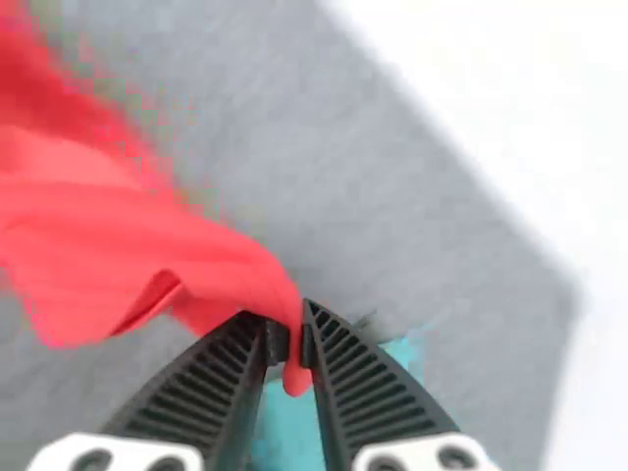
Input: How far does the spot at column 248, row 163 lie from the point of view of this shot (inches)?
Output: 15.1 inches.
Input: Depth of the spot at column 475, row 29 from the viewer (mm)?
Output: 438 millimeters.
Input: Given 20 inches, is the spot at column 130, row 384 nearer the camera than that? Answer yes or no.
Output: Yes.
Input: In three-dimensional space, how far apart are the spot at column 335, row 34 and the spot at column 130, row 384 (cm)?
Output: 38.4 centimeters.
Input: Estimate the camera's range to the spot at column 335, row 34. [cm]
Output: 47.0 centimeters.
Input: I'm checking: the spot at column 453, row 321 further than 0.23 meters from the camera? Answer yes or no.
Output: Yes.
